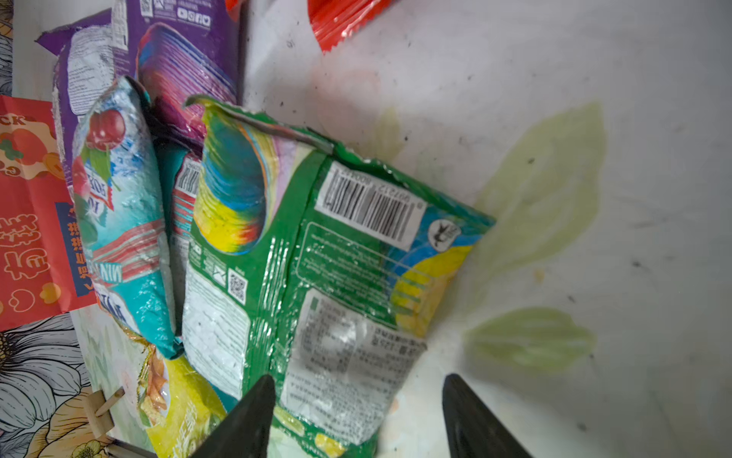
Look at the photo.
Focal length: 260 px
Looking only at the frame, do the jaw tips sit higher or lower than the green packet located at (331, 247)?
lower

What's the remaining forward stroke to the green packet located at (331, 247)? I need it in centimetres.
2.0 centimetres

